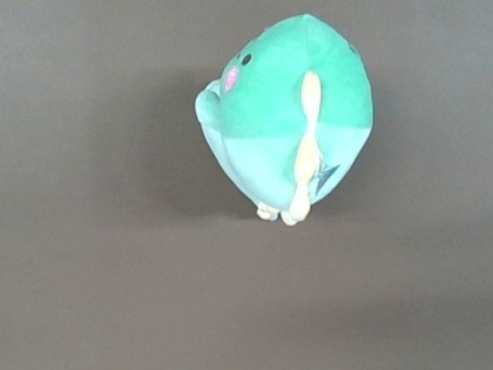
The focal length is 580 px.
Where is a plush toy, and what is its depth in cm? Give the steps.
Pixel: (284, 118)
Endpoints: (232, 60), (346, 170)
Size in pixels = √((346 - 232)² + (170 - 60)²) = 158 px
Real size ≈ 10.5 cm
Depth = focal length × real size / size in pixels = 580 × 10.5 / 158 = 38.5 cm
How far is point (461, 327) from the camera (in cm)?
58.6
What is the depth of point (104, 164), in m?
0.539
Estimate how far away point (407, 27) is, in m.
0.514
